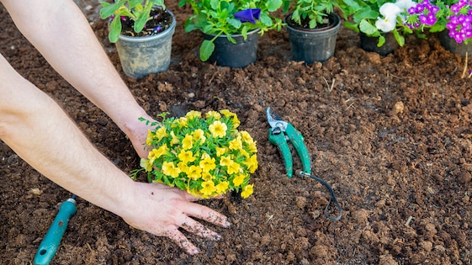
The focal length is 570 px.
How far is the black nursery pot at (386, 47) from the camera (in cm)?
309.0
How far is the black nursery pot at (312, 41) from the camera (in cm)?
296.5
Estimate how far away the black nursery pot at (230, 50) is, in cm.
294.1
